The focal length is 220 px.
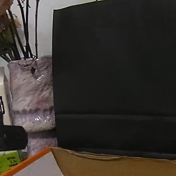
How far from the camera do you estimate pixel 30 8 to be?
0.54 meters

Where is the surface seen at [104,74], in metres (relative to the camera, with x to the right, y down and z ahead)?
(0.026, -0.021, 0.362)

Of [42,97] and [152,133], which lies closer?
[152,133]

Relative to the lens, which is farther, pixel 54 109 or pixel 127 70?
pixel 54 109

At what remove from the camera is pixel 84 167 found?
36.2 cm

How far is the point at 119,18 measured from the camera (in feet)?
1.11

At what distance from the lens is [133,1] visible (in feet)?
1.07

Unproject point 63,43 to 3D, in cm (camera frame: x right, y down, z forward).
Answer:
(-4.7, -8.1, 39.4)

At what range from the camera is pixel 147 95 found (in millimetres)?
328

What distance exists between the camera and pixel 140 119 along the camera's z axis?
33.7cm

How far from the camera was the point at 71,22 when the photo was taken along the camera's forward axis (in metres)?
0.38

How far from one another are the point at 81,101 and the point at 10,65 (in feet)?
0.57

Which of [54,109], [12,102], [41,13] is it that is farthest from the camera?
[41,13]

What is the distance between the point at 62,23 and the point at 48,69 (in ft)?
0.30

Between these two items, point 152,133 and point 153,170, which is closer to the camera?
point 153,170

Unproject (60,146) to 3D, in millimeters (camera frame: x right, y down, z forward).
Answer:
(-57, 111, 420)

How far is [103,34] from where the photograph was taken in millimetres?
356

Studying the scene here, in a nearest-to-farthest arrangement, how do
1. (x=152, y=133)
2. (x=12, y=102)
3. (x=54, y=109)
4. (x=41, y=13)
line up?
1. (x=152, y=133)
2. (x=54, y=109)
3. (x=12, y=102)
4. (x=41, y=13)

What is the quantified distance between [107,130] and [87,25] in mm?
183

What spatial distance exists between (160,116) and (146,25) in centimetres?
14.2

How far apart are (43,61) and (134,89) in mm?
188

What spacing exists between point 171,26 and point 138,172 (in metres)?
0.23

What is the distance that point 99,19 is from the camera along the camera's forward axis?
1.174 ft
